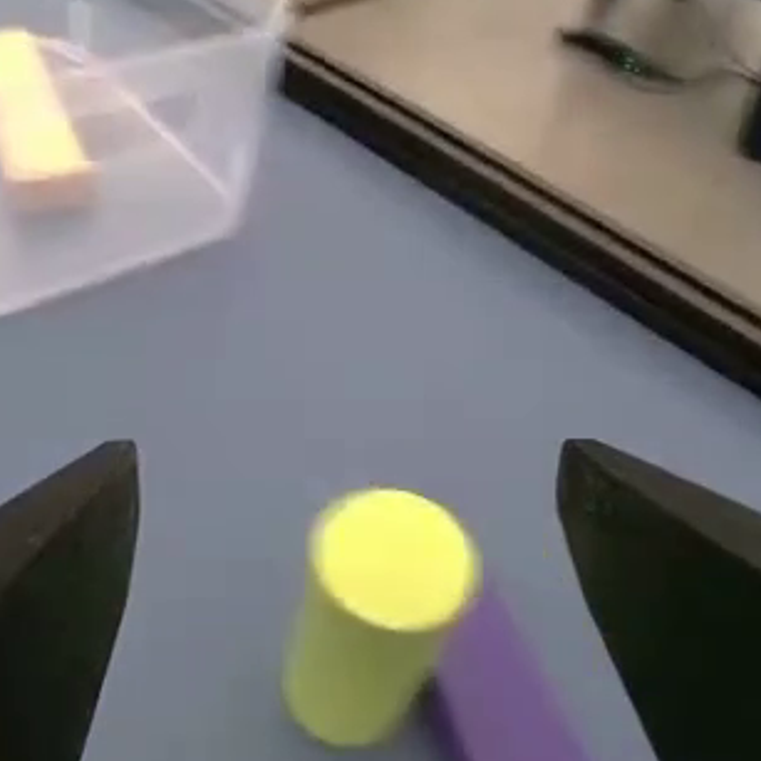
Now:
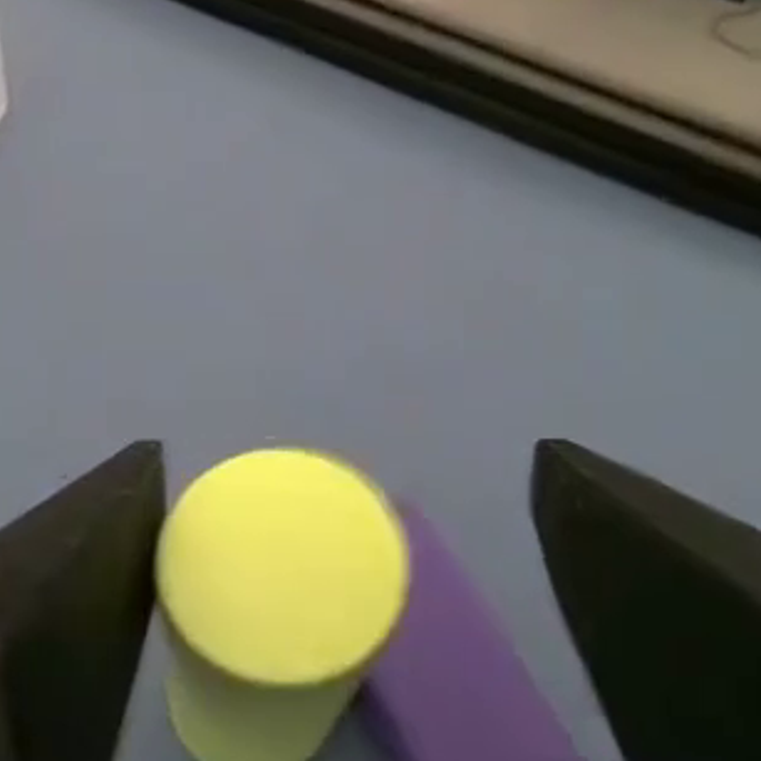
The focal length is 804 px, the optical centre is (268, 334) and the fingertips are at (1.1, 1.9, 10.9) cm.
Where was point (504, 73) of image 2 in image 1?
[638, 265]
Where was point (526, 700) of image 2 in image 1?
[565, 732]
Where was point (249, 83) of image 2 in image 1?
[432, 237]
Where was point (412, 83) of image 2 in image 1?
[560, 259]
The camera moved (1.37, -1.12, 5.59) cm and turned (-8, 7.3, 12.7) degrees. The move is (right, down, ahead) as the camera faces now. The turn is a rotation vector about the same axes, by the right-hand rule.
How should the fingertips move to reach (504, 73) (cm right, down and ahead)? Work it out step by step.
In image 1: (638, 265)
Lens distortion: small, but there's too little parallax to triangulate reliably
Depth: about 22.9 cm
Right of the camera = (x - centre x) * depth / focal length = (504 - 268) * 22.9 / 804 = 6.7 cm
Down from the camera = (y - centre y) * depth / focal length = (73 - 334) * 22.9 / 804 = -7.4 cm
From the fingertips = (right, down, depth) - fingertips = (6.7, -7.4, 22.9) - (1.1, 1.9, 10.9) = (5.6, -9.3, 12.0) cm
If I closed now, would that point be between the fingertips? no
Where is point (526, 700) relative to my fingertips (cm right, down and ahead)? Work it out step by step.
In image 1: (565, 732)
Lens distortion: small
Corrected for the turn = (565, 732) rotated by (8, -7.3, -12.7) degrees = (502, 532)
Disparity in y = 532 - 700 = -168 px
Pixels from centre = 532 - 334 = 198 px
Depth = (focal length * move down - pixels from centre * move ahead) / disparity = (804 * (-1.12) - 198 * 5.59) / (-168) = (-900.48 - 1106.82) / (-168) = -2007.3 / (-168) = 11.9 cm
Right of the camera = (x - centre x) * depth / focal length = (526 - 268) * 11.9 / 804 = 3.8 cm
Down from the camera = (y - centre y) * depth / focal length = (700 - 334) * 11.9 / 804 = 5.4 cm
From the fingertips = (right, down, depth) - fingertips = (3.8, 5.4, 11.9) - (1.1, 1.9, 10.9) = (2.7, 3.5, 1.0) cm
If I closed now, would that point be between the fingertips? no
